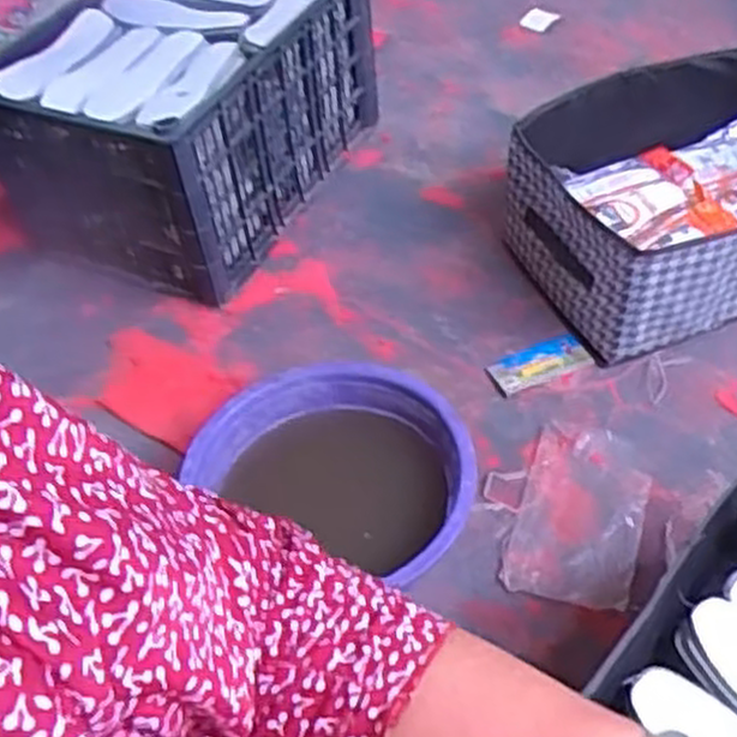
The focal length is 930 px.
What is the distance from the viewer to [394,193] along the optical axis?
147.3 centimetres

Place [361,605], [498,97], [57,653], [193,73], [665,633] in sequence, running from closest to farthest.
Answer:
[57,653], [361,605], [665,633], [193,73], [498,97]

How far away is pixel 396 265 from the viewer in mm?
1331

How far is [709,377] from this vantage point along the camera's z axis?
3.672 feet

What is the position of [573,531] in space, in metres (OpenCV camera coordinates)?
(0.219, 0.174, 0.999)

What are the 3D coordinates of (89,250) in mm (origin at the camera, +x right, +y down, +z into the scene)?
(-415, -176, 1392)

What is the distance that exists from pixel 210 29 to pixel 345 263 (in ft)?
1.290

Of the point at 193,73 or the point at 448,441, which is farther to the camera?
the point at 193,73

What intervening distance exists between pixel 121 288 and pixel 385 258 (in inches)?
15.70

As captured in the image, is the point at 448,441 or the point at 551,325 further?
the point at 551,325

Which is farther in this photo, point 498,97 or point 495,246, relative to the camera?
point 498,97

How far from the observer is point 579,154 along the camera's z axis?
1.389m

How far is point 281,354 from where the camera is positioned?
3.976ft

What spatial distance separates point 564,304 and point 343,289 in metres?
0.312

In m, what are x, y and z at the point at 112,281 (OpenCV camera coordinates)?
(-0.385, -0.131, 1.405)

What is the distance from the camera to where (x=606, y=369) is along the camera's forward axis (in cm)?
114.1

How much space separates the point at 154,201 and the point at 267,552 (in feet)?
3.013

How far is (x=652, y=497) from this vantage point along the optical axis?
100.9cm

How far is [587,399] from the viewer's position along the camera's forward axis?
3.653 feet

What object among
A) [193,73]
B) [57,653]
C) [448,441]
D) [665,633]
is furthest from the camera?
[193,73]

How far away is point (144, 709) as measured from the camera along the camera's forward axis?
0.296m

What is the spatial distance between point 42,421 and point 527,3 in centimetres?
187.1

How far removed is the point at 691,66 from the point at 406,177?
0.461 metres
